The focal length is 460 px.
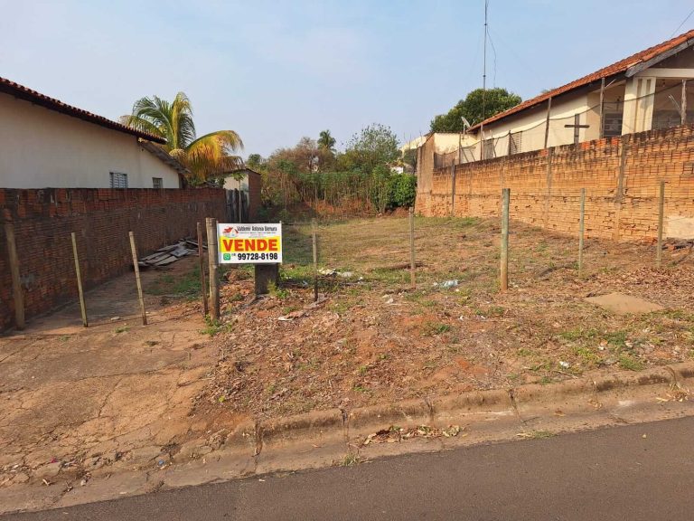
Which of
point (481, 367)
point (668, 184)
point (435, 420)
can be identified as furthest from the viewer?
point (668, 184)

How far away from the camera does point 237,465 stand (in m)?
3.36

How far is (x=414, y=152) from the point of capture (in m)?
42.5

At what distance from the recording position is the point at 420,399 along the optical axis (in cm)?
389

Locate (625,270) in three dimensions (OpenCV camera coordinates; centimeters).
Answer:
(510, 19, 840)

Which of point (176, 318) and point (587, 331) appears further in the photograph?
point (176, 318)

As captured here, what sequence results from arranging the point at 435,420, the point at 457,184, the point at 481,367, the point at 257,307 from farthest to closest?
the point at 457,184, the point at 257,307, the point at 481,367, the point at 435,420

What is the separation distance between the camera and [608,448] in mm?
3260

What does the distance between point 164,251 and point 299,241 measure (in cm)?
575

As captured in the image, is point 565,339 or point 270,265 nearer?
point 565,339

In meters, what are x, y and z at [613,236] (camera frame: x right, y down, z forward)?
(6.57, -0.59, 11.32)

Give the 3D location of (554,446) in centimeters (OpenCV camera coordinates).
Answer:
(151, 135, 333)

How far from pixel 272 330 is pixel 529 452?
347 centimetres

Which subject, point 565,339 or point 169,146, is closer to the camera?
point 565,339

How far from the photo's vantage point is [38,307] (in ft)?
23.1

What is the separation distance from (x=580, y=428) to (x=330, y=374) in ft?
7.15

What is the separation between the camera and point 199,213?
17812 mm

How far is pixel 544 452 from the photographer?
326 cm

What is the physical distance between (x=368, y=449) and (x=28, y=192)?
6.66 meters

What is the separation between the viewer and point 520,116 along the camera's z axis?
21562 mm

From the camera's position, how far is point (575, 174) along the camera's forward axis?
42.0 feet

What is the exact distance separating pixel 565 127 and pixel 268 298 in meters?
12.4

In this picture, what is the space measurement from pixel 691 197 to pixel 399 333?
308 inches
